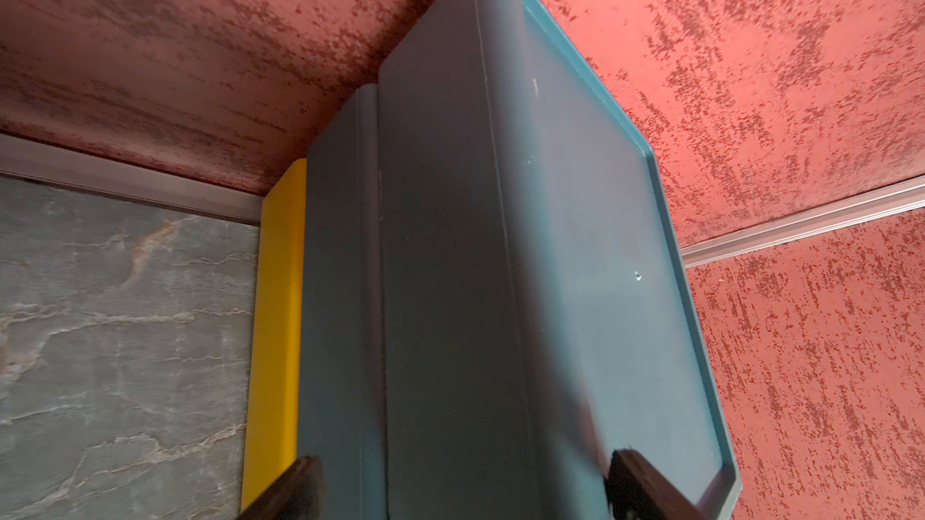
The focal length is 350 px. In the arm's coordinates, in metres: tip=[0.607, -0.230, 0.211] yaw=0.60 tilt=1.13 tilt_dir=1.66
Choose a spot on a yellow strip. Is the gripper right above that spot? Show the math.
Yellow strip: at (273, 398)
Going straight down, the gripper lands at: (466, 469)
Error right in the picture ≈ -0.004 m
Error up in the picture ≈ 0.028 m
Picture right, in the arm's axes = (cos(yaw), sin(yaw)) = (cos(0.60), sin(0.60)) = (0.825, 0.565)
Picture up, in the arm's axes = (-sin(yaw), cos(yaw)) = (-0.565, 0.825)
Move = error right × picture right + error up × picture up = -0.004 × (0.825, 0.565) + 0.028 × (-0.565, 0.825) = (-0.019, 0.021) m
New position = tip + move = (0.607, -0.230) + (-0.019, 0.021) = (0.588, -0.209) m
Length of the move = √((-0.019)² + 0.021²) = 0.028 m
Lined up (within 0.02 m)? 0.028 ≥ 0.02, so no
